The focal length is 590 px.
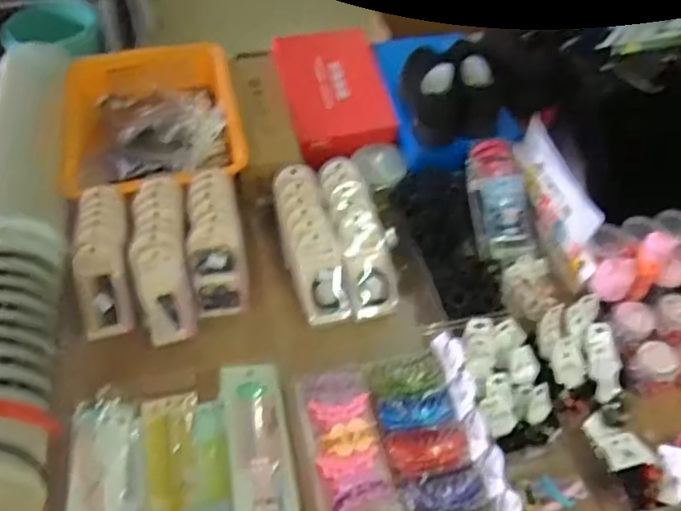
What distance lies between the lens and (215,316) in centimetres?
90.5

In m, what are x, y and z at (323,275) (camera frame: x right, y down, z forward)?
(-0.027, 0.032, 0.925)

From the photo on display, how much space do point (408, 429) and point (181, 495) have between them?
0.30 m

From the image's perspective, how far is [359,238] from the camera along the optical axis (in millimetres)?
938

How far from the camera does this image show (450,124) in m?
1.05

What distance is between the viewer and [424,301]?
0.96 m

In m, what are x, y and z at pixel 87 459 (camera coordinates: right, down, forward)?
(-0.319, 0.257, 0.743)

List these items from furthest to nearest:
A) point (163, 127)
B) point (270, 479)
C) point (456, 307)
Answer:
1. point (163, 127)
2. point (456, 307)
3. point (270, 479)

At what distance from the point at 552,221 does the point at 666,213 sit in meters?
0.17

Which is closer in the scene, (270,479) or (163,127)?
(270,479)

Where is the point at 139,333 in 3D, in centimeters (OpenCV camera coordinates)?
(-30.4, 11.8, 89.0)

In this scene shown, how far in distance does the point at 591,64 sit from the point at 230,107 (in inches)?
24.84

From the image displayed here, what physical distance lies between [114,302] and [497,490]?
0.61 metres

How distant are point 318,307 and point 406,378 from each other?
0.605 ft

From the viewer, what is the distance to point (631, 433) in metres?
0.79

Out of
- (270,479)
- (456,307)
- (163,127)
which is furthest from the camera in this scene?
(163,127)

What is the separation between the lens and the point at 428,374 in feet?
2.72

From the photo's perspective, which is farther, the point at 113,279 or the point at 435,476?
the point at 113,279

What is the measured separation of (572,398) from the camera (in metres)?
0.84

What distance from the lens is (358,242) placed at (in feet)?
3.08

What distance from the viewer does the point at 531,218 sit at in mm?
1049

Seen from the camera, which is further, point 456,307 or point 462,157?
point 462,157

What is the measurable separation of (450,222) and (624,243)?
0.862 ft
